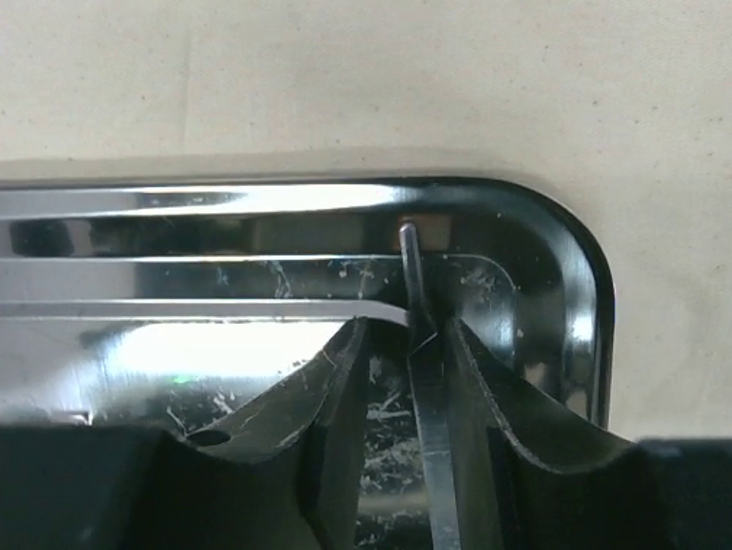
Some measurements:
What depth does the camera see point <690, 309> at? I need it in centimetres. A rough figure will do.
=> Looks like 14 cm.
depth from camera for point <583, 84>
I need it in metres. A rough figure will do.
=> Somewhere near 0.13 m.
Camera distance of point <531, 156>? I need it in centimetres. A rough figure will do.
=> 14 cm, roughly.
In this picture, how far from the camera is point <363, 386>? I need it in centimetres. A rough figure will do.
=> 13 cm, roughly.
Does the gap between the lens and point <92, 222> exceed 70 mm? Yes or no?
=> Yes.
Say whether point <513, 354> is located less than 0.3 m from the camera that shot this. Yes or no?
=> Yes.
